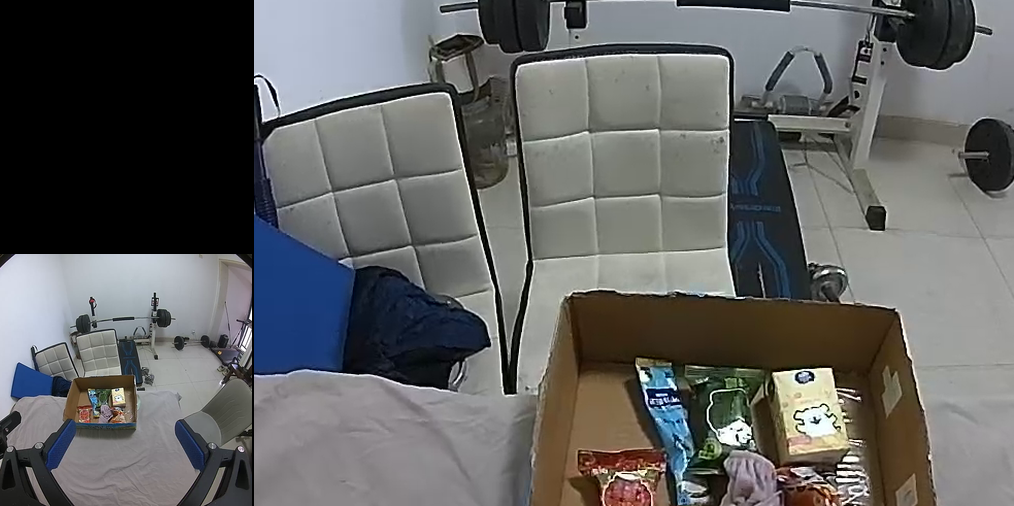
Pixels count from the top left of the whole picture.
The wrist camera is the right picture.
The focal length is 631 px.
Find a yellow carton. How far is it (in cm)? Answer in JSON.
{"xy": [807, 429], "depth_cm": 56.8}
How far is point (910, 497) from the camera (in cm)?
50.3
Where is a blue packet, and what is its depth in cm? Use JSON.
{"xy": [666, 429], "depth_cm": 59.7}
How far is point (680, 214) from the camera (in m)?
1.172
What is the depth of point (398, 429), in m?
0.609
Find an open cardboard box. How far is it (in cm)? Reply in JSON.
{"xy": [909, 424], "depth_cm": 53.1}
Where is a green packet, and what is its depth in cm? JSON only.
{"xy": [725, 419], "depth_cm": 58.9}
